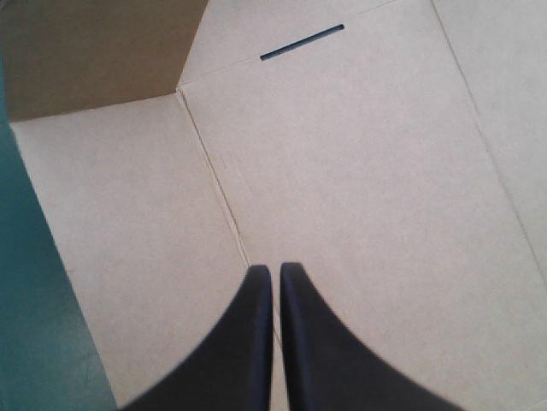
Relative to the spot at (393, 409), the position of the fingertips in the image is higher.
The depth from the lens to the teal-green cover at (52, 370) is 278mm.
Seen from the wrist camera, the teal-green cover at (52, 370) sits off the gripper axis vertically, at 139mm down.
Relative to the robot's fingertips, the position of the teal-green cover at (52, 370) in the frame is lower.
